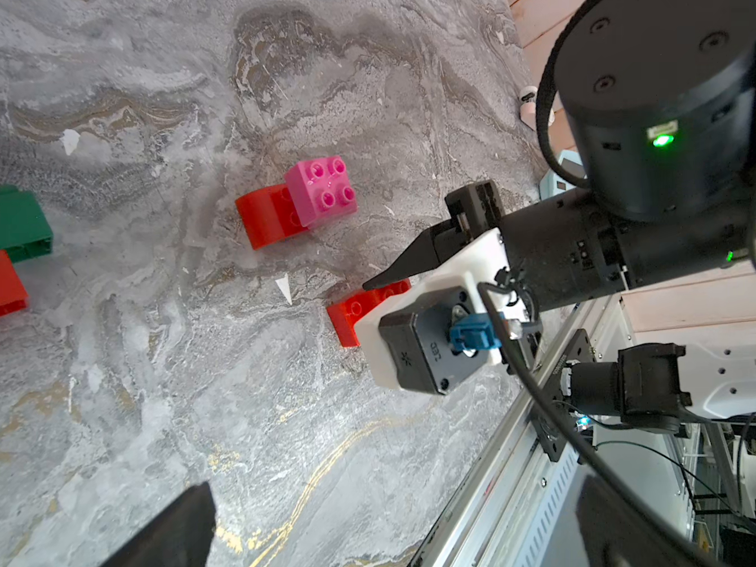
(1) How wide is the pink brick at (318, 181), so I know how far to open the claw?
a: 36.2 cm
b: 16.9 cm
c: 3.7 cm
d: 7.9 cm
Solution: c
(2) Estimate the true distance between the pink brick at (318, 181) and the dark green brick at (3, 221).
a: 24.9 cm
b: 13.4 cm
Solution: b
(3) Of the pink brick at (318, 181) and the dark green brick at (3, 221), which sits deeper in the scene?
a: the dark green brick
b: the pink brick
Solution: b
